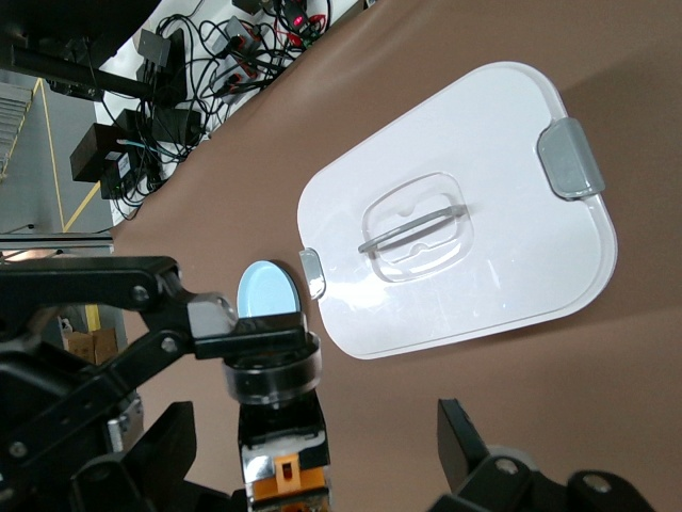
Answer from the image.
Q1. Checking alignment with the orange switch seen at (287,483): does the arm go left or right?
A1. left

Q2. Operator here: in the gripper camera, should I jog up or down to aim at the orange switch seen at (287,483)?
A2. down

